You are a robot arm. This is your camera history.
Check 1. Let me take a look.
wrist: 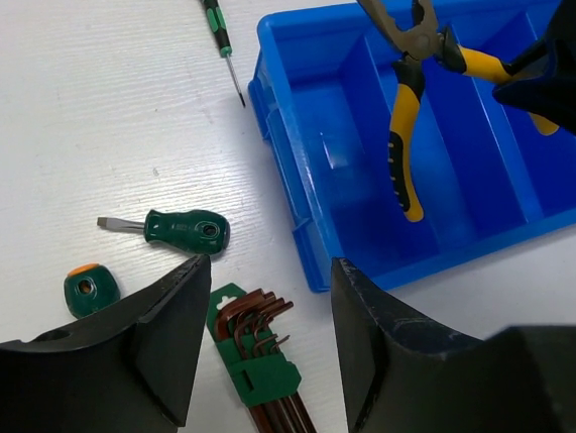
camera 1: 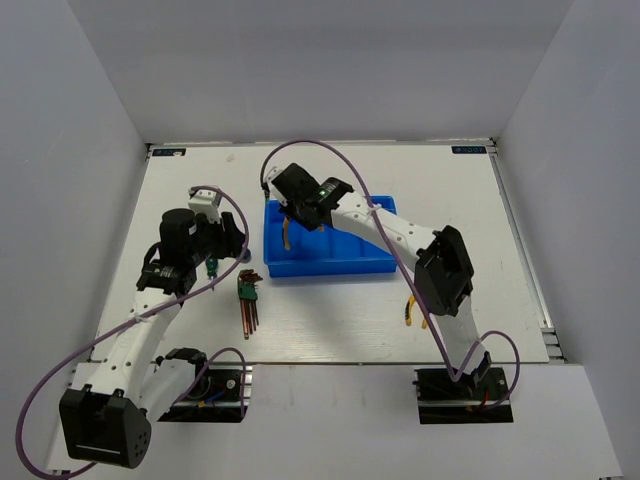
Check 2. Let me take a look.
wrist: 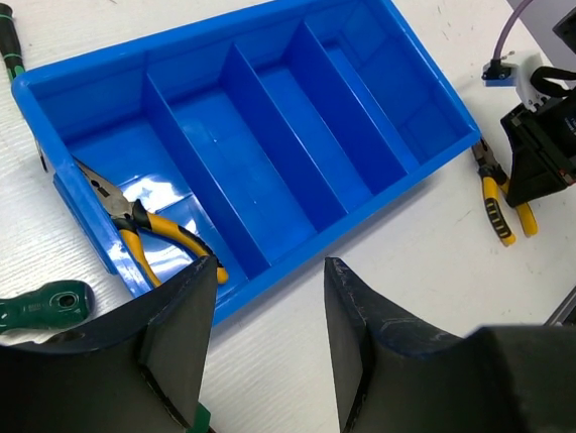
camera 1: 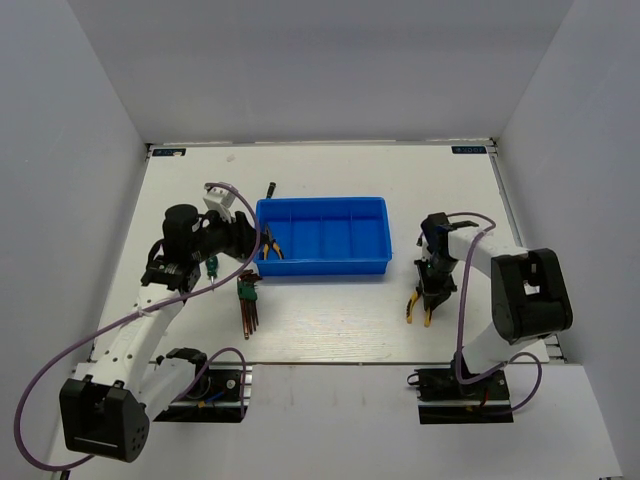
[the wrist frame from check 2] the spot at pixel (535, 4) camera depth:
656 mm
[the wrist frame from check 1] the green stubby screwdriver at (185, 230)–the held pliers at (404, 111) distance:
166 mm
